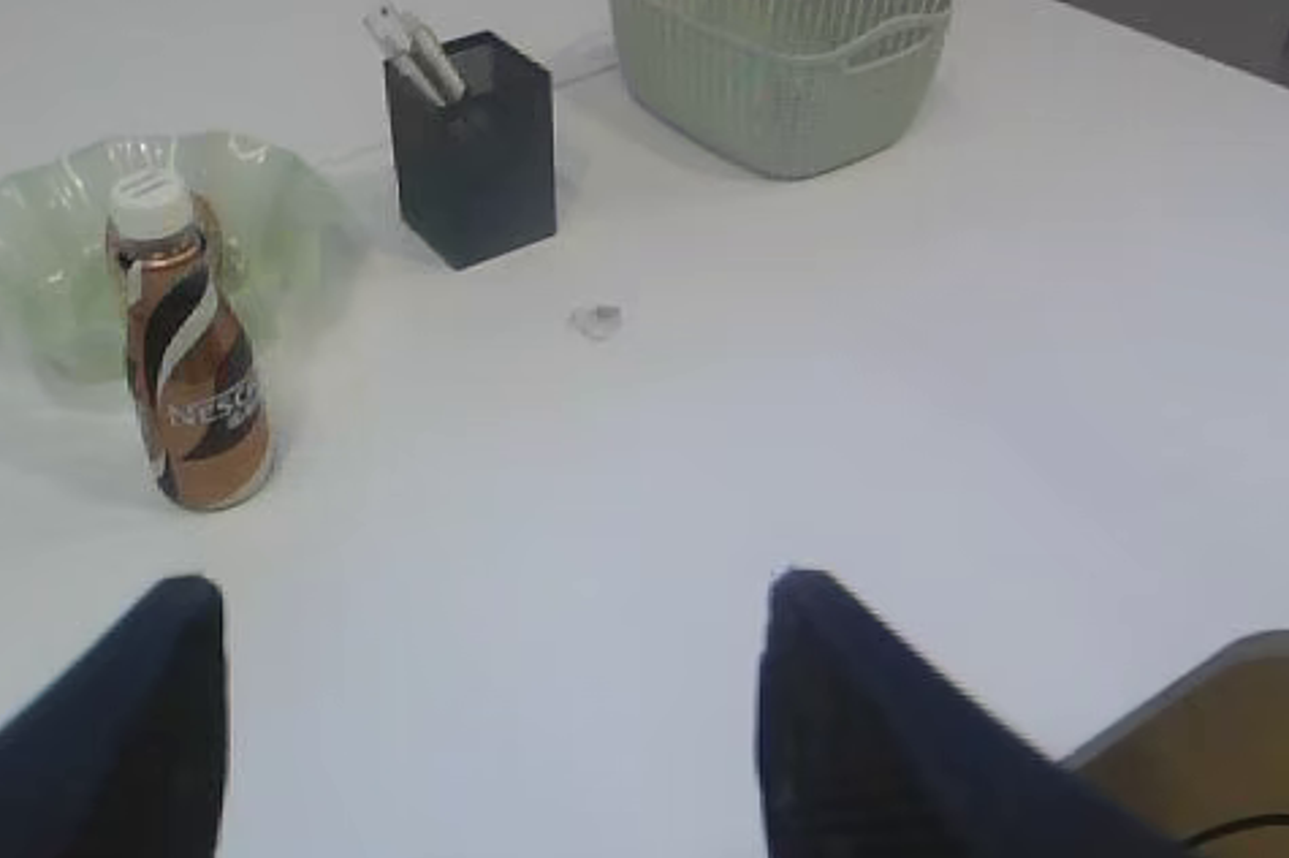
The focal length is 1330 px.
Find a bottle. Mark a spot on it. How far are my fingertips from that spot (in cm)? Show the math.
Where the fingertips would meet: at (493, 670), depth ≈ 12.0 cm
Bottle: at (185, 348), depth ≈ 57.6 cm
Forward = object depth - fingertip depth = 57.6 - 12.0 = 45.6 cm
Right of the fingertips ≈ -12.5 cm
Down from the fingertips ≈ -1.9 cm
Distance = √(forward² + right² + down²) = √(45.6² + (-12.5)² + (-1.9)²) = 47.3 cm
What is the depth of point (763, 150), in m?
0.831
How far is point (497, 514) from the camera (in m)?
0.619
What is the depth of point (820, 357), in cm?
69.7
